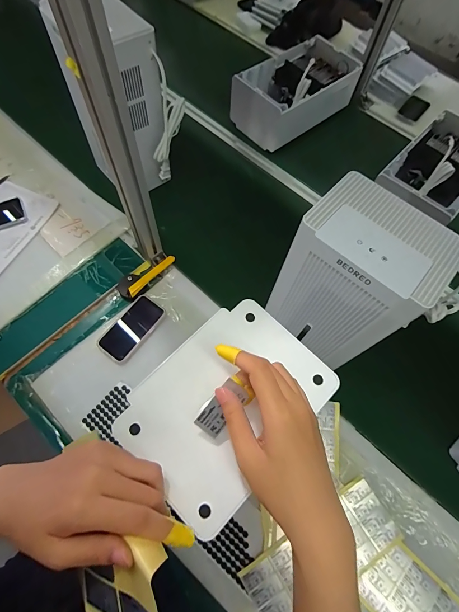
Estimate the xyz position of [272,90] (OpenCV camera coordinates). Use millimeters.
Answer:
(139, -700, 1024)

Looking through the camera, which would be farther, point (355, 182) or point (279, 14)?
point (279, 14)

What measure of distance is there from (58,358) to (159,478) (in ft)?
1.692

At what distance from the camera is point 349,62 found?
3.100 ft

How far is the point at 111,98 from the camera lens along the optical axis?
0.410m

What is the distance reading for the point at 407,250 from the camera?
1.317 ft

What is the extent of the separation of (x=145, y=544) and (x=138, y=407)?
0.114 m

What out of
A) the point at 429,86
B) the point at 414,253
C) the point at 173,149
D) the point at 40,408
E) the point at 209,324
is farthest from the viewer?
the point at 429,86

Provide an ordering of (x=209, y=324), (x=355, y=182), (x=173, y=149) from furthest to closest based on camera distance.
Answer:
(x=173, y=149), (x=355, y=182), (x=209, y=324)

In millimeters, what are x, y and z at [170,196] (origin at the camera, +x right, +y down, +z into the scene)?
(-158, -293, 846)

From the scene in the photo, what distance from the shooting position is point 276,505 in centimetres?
22.1

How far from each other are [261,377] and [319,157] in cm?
132.8

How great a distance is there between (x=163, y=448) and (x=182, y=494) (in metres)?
0.041

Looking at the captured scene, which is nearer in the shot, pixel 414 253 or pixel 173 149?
pixel 414 253

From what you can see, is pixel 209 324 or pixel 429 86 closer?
pixel 209 324

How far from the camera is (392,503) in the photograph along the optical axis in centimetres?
58.3

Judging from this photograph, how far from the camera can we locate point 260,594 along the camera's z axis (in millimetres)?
527

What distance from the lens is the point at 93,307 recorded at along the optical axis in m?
0.716

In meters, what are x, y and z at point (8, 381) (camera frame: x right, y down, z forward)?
(-0.455, 0.155, 0.651)

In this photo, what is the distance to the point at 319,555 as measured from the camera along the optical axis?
8.73 inches

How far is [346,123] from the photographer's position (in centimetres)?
121.5

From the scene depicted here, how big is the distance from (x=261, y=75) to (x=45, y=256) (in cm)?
81.7

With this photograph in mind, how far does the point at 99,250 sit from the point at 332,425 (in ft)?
2.155
